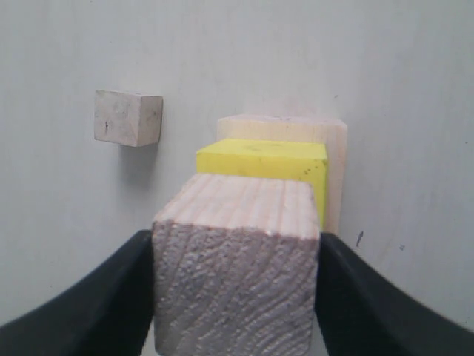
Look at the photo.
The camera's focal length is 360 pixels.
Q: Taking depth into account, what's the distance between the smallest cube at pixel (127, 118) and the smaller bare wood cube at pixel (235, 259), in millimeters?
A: 209 mm
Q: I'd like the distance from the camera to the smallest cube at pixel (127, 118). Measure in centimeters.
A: 28.2 cm
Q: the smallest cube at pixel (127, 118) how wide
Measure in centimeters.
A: 5.4 cm
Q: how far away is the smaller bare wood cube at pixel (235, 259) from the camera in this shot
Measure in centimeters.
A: 9.9 cm
